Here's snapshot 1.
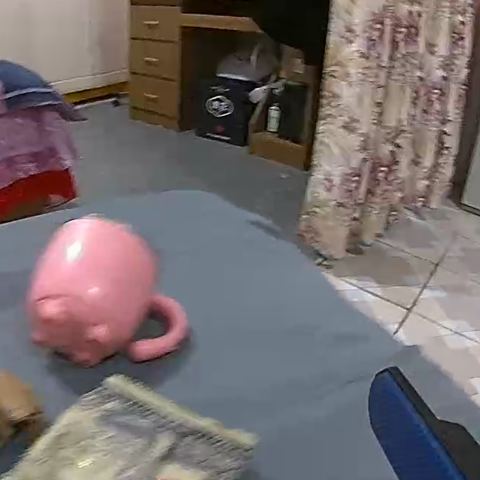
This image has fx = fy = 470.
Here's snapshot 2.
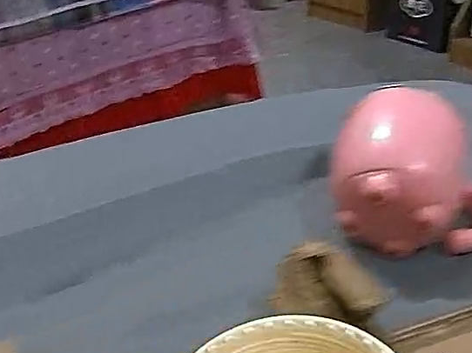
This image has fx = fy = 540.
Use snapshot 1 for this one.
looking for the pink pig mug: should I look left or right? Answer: left
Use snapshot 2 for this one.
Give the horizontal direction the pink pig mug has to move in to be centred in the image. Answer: left
